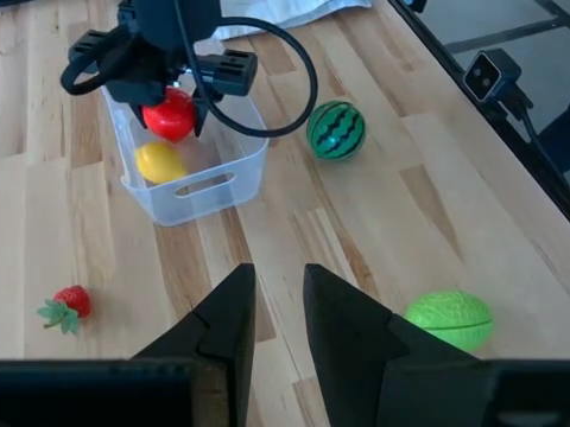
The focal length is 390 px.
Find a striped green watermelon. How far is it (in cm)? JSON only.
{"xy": [336, 131], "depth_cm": 39.6}
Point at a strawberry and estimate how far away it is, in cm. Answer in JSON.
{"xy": [65, 305], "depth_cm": 33.3}
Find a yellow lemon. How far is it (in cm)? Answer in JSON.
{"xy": [160, 160], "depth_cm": 38.1}
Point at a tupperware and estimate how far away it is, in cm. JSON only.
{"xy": [213, 189], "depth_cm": 36.4}
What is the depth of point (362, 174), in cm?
42.2
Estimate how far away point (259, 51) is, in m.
0.533
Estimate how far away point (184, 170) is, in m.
0.395
